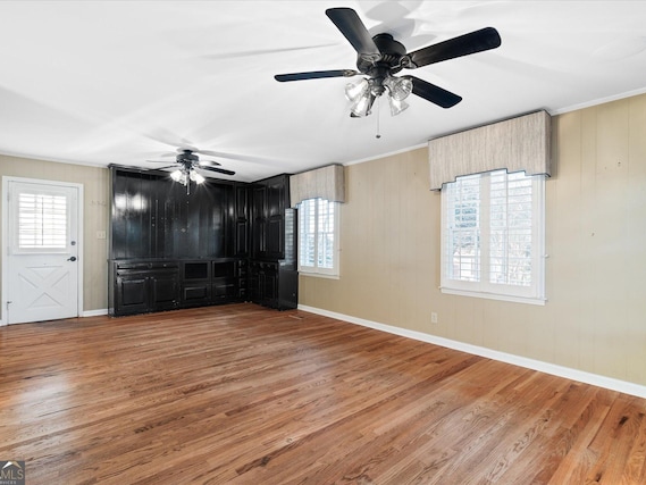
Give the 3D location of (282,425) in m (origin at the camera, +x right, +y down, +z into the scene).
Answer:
(-0.29, 1.27, 2.35)

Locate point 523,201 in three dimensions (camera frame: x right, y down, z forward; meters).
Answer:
(2.06, -0.42, 3.54)

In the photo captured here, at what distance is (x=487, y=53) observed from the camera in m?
2.39

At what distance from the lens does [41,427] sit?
2.23m

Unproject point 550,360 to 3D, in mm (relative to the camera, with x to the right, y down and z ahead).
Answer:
(2229, 1162, 3390)

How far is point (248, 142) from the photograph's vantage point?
440 cm

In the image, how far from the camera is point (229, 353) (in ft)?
12.5

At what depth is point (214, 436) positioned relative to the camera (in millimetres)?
2195

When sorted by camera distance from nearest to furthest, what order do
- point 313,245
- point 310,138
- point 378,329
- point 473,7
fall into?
point 473,7 < point 310,138 < point 378,329 < point 313,245

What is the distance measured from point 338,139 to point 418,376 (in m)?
2.87

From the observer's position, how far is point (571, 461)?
6.69ft

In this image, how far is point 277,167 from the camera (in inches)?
234

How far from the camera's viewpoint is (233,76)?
2.68 m

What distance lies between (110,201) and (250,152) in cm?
282

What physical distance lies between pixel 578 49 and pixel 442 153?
5.75 feet

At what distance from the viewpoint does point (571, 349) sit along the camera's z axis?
10.7 feet

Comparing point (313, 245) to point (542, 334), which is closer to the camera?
point (542, 334)

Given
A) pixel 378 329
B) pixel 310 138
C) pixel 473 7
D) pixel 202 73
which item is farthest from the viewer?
pixel 378 329

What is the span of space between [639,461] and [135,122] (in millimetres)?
4962

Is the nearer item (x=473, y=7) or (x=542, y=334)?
(x=473, y=7)

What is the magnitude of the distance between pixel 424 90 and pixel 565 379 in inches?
116

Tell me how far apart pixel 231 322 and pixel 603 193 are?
16.0 feet

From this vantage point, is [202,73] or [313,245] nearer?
[202,73]
